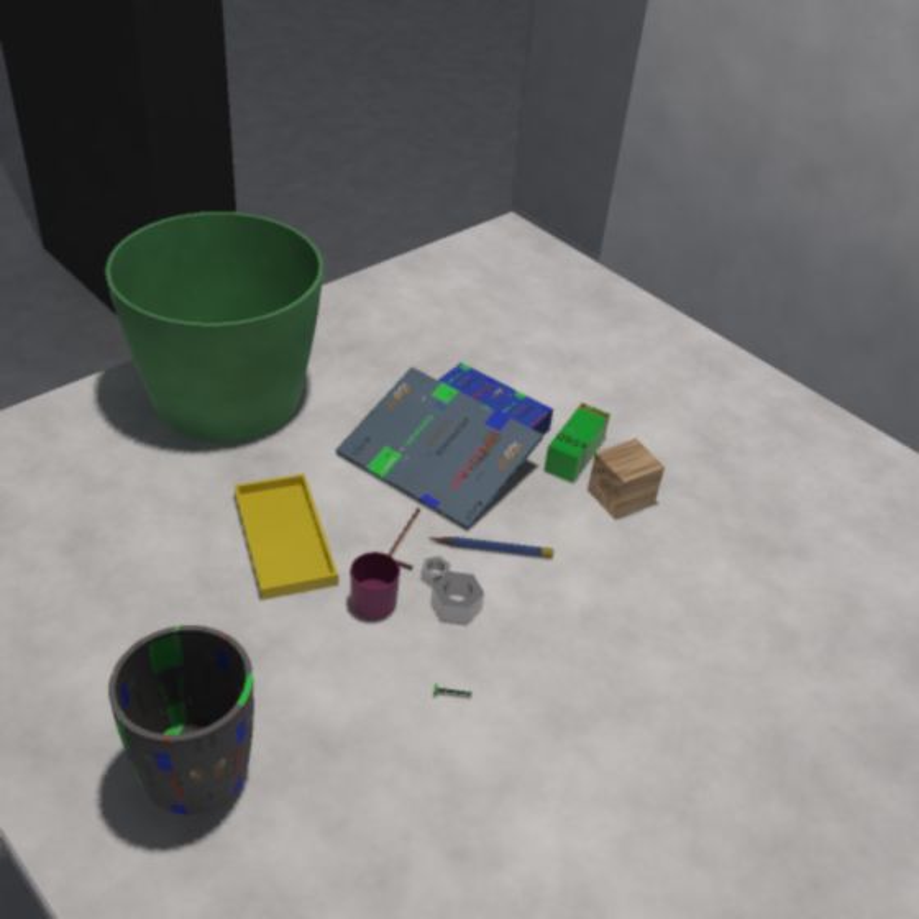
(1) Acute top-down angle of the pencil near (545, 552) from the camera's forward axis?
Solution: Approx. 89°
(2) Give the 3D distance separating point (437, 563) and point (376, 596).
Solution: Approx. 6.9 cm
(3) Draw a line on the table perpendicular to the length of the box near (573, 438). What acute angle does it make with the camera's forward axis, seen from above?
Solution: Approx. 61°
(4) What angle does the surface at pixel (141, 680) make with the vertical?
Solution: Approx. 3°
